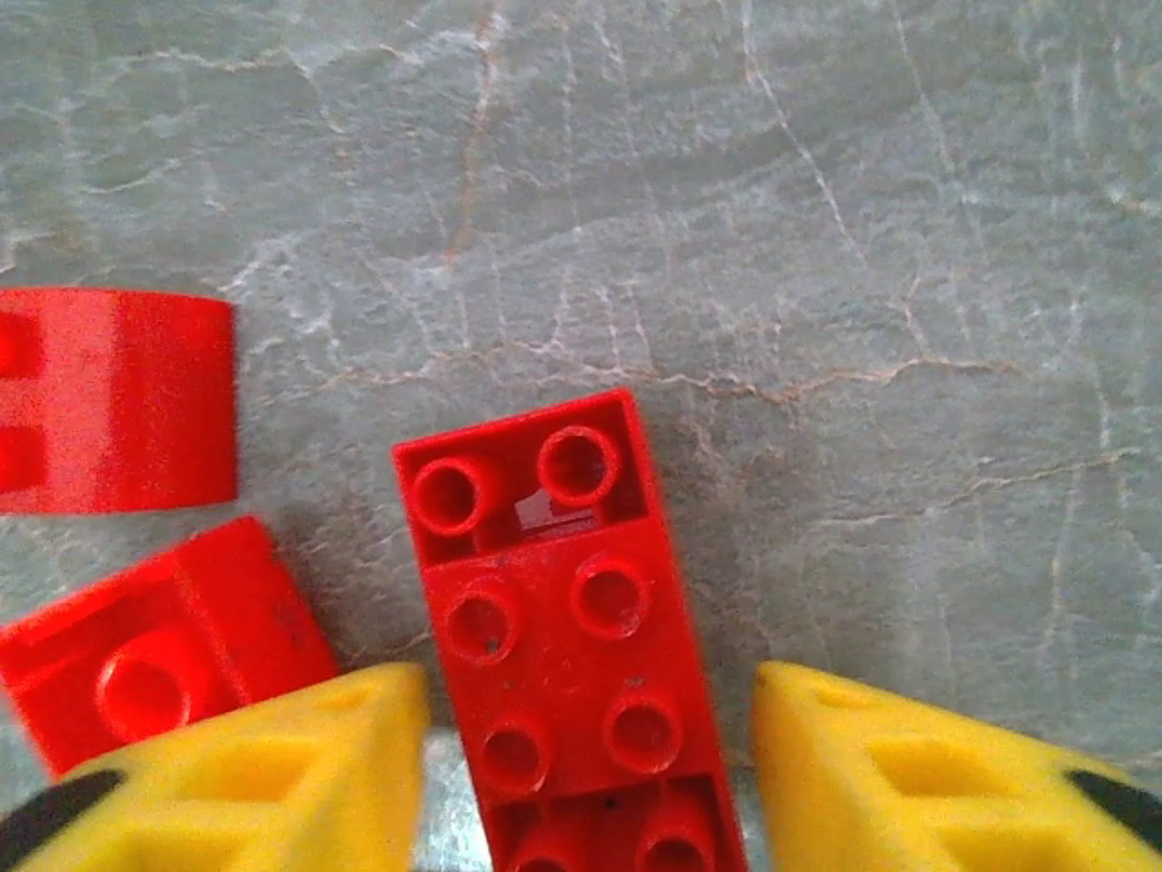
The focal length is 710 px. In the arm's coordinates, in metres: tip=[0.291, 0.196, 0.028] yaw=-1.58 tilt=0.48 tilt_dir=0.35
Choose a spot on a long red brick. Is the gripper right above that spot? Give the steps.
Long red brick: pixel (563, 636)
Where the gripper would land: (591, 697)
Error right in the image ≈ -0.002 m
Error up in the image ≈ 0.010 m
Image right, in the arm's axes = (cos(yaw), sin(yaw)) = (cos(-1.58), sin(-1.58)) = (-0.009, -1.000)
Image up, in the arm's axes = (-sin(yaw), cos(yaw)) = (1.000, -0.009)
Move = error right × image right + error up × image up = -0.002 × (-0.009, -1.000) + 0.010 × (1.000, -0.009) = (0.010, 0.002) m
New position = tip + move = (0.291, 0.196) + (0.010, 0.002) = (0.301, 0.198) m
Length of the move = √(0.010² + 0.002²) = 0.010 m
Lined up (within 0.02 m)? 0.010 < 0.02, so yes
